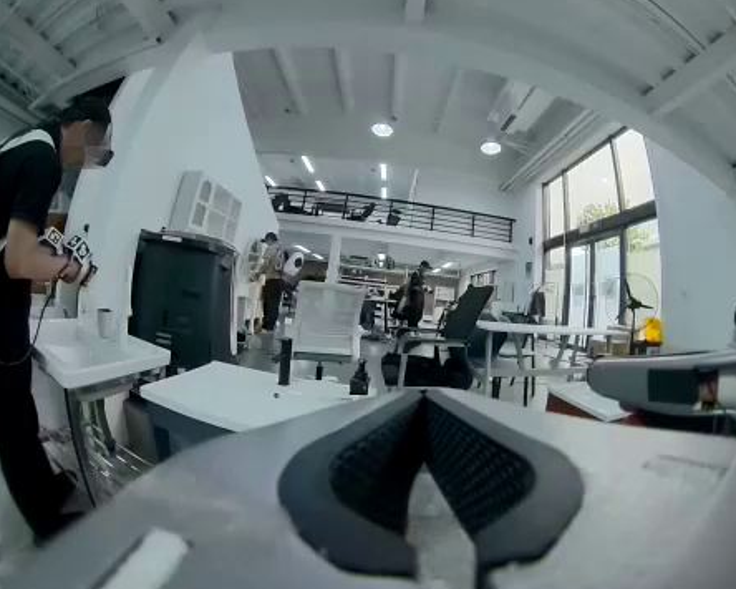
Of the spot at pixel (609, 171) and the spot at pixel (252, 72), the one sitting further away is the spot at pixel (252, 72).
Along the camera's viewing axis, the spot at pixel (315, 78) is 15 feet out.
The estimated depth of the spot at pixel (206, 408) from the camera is 2 feet.
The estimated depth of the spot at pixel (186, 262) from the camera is 4 feet.
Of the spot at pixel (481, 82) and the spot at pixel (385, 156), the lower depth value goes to the spot at pixel (481, 82).
